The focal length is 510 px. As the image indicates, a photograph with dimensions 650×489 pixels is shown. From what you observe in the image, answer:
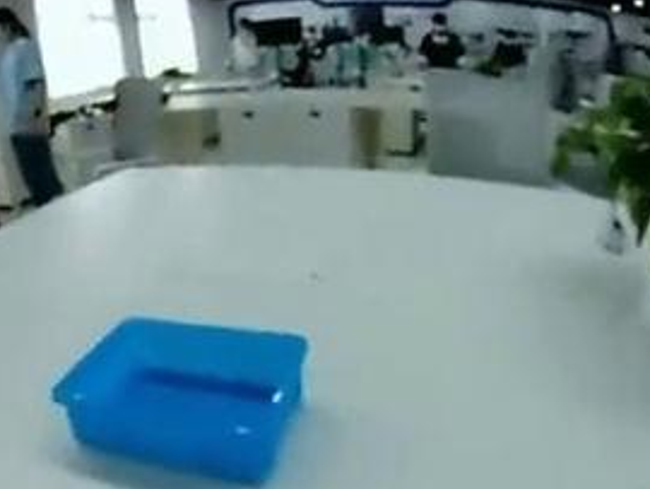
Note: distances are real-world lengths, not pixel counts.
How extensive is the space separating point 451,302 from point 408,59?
532.8 centimetres

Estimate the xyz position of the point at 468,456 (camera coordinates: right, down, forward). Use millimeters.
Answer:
(112, 147, 342)

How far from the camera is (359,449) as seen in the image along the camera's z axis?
34.9 cm

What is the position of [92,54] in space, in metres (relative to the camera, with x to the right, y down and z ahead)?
(-2.583, -2.367, 5.308)

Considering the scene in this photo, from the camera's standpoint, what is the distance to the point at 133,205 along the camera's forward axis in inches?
36.41

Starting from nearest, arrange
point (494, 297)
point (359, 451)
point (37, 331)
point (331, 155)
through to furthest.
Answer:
point (359, 451), point (37, 331), point (494, 297), point (331, 155)

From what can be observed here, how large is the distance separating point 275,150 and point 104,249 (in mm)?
2202

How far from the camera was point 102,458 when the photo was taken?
1.059 feet

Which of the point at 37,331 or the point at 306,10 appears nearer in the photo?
the point at 37,331

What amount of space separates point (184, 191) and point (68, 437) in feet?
2.347

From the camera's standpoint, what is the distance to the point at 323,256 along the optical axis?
67.3 cm

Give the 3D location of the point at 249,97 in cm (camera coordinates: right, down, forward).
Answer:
(-41.2, -87.7, 291.9)

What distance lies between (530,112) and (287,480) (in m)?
1.602

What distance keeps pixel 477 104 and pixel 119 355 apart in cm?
153.1

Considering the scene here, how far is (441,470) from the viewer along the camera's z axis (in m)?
0.329

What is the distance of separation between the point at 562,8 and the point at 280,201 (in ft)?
19.280

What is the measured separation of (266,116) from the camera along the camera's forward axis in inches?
110.09

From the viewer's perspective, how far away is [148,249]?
27.96 inches

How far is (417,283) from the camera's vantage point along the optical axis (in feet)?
1.986

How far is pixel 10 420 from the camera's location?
35.2cm

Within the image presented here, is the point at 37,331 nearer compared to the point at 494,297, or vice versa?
the point at 37,331

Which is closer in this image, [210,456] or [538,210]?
[210,456]

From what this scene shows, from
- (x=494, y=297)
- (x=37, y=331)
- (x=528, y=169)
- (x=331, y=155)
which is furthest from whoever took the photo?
(x=331, y=155)
